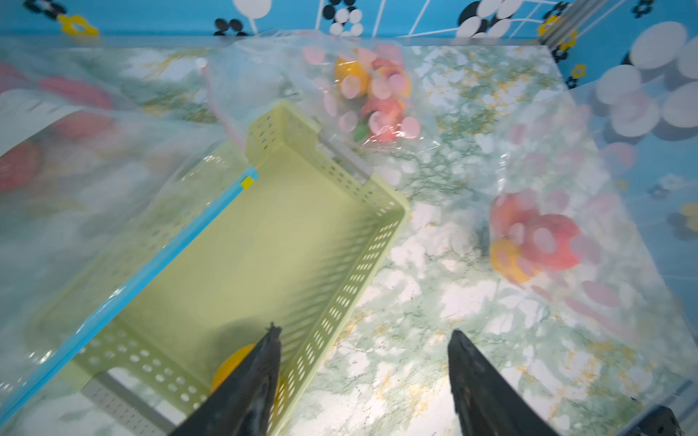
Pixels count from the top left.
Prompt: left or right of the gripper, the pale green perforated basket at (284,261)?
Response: Left

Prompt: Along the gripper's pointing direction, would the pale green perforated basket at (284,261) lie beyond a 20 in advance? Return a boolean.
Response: False

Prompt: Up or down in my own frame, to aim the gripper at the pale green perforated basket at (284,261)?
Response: Down

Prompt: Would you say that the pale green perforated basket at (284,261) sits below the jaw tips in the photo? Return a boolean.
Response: False

